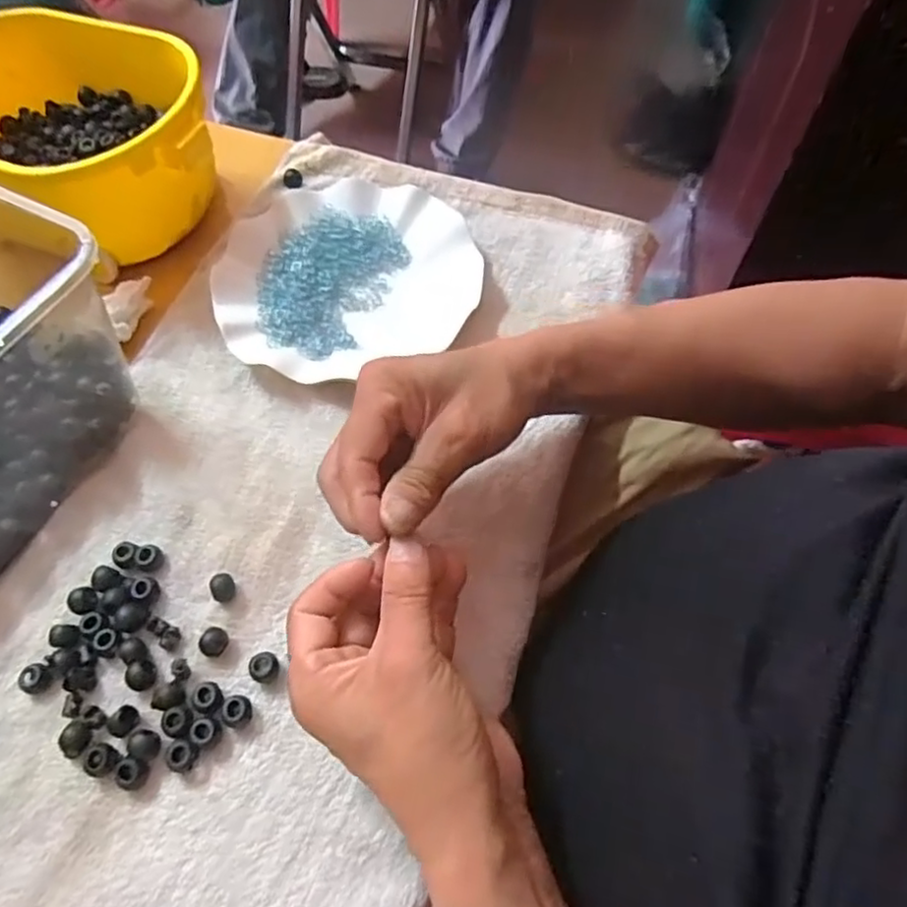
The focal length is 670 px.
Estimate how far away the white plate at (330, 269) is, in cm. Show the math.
Endpoints: (210, 281), (483, 281)
Real span ≈ 19.7 cm
Span in the image = 483 − 210 = 273 px
Depth = focal length × real span / span in the image = 670 × 19.7 / 273 = 48.3 cm
